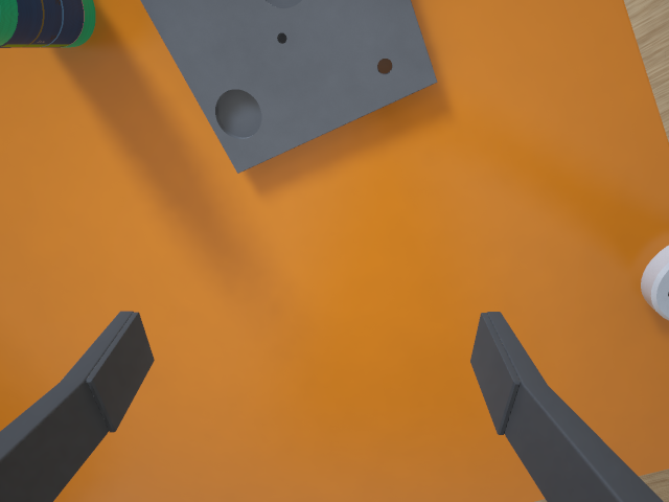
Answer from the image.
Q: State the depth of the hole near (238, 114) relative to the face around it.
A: 0.7 cm.
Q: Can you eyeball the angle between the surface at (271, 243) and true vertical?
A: 90 degrees.
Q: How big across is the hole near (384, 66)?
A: 1.2 cm.
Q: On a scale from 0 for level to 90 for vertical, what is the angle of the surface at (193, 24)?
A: 0 degrees.
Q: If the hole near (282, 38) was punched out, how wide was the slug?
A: 0.8 cm.
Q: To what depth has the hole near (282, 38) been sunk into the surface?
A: 0.7 cm.
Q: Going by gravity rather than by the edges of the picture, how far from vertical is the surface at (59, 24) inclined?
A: 0 degrees.
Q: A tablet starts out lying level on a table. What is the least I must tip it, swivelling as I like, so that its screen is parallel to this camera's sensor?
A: 28 degrees.
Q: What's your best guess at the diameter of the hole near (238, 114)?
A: 4.1 cm.
